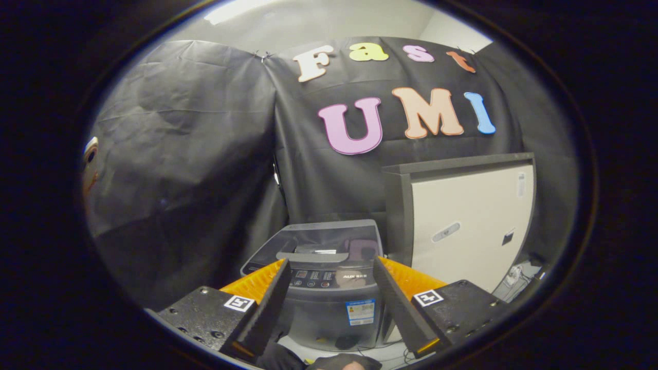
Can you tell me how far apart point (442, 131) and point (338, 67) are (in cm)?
32.9

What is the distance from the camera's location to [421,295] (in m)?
0.066

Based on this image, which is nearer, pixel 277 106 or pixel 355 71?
pixel 355 71

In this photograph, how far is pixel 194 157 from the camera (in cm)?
26.4

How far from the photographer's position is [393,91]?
0.322 m

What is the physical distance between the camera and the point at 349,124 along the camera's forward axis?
0.380 meters

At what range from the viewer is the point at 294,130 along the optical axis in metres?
0.402

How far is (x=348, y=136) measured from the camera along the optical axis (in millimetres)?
386

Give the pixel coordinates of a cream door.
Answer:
[463, 226]

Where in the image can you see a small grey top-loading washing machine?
[329, 308]

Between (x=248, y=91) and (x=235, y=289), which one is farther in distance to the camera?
(x=248, y=91)

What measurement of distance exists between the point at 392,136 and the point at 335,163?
15.6 centimetres

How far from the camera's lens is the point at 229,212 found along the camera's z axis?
14.31 inches

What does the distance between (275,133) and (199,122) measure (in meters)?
0.222

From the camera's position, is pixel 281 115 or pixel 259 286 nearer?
pixel 259 286

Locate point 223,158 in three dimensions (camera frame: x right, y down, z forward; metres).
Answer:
(-0.263, -0.092, 0.339)

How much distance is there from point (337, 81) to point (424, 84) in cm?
22.6

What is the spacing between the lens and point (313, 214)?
0.425 m

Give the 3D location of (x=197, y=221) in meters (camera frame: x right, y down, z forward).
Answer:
(-0.302, 0.077, 0.281)
